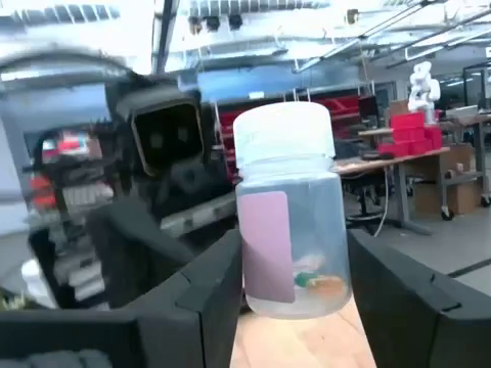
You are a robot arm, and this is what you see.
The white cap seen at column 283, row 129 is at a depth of 9.9 cm.
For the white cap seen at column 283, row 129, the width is 1.6 cm.
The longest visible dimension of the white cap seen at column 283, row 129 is 3.1 cm.
